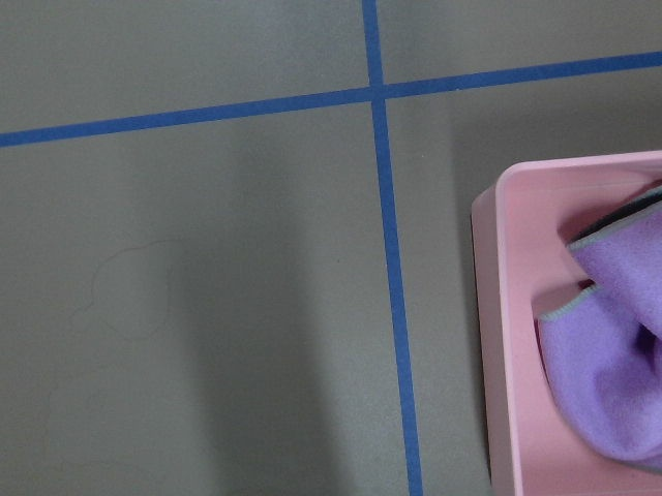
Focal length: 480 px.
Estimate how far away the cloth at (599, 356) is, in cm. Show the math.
Real span ~ 16.0 cm
Endpoints: (599, 220), (599, 453)
Span in pixels = 453 - 220 = 233 px
Distance = focal length * real span / span in pixels = 480 * 16.0 / 233 = 33.0 cm
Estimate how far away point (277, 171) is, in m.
0.351
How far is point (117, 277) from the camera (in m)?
0.363
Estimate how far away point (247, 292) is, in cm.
35.7
